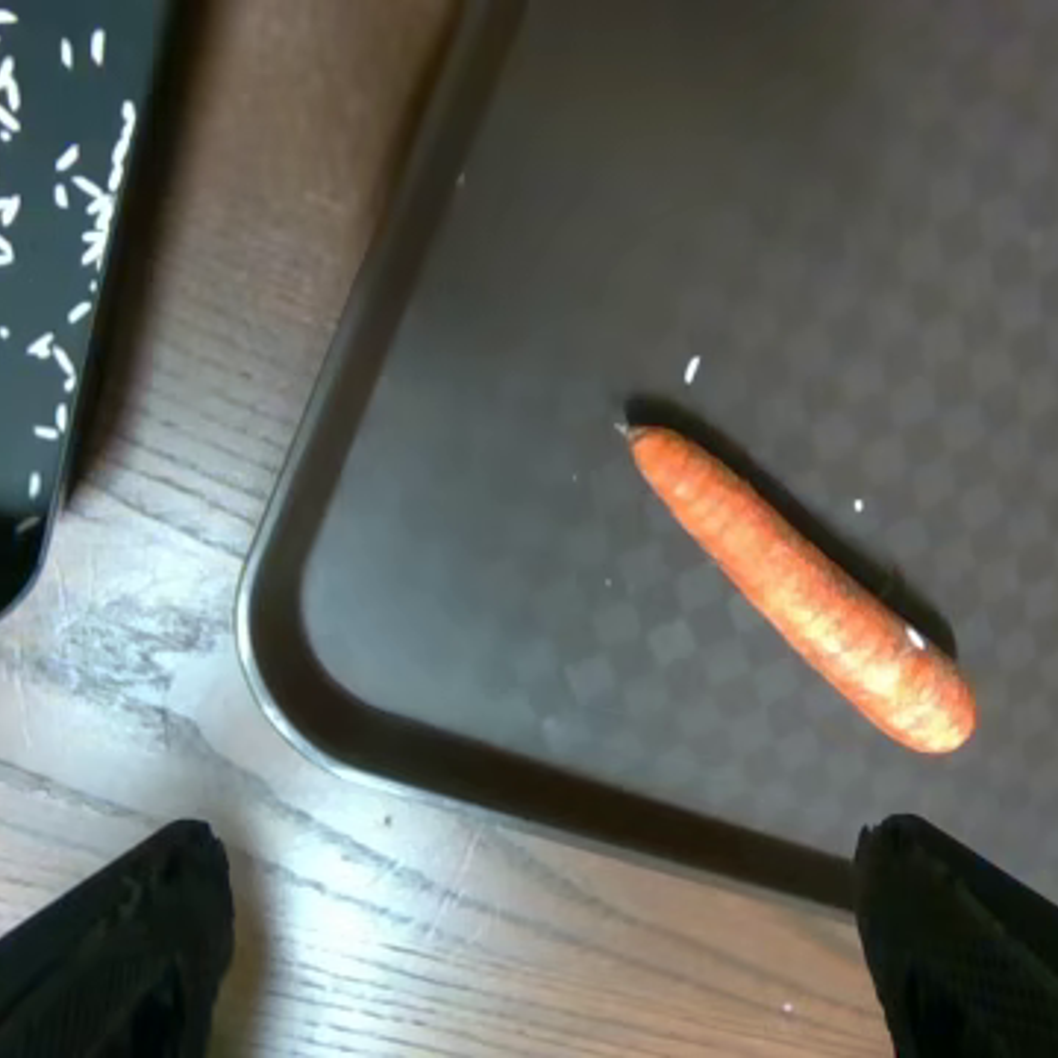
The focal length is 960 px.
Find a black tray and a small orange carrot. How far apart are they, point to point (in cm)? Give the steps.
Black tray: pixel (1041, 248), depth ≈ 26.0 cm
Small orange carrot: pixel (859, 645), depth ≈ 25.4 cm
Difference in the image plane ≈ 12.0 cm
Depth difference = 26.0 - 25.4 = 0.6 cm
Straight-line distance = sqrt(difference in the image plane^2 + depth difference^2) = sqrt(12.0^2 + 0.6^2) = 12.0 cm
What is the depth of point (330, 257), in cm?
23.2
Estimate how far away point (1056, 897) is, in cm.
32.1
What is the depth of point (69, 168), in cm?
21.6
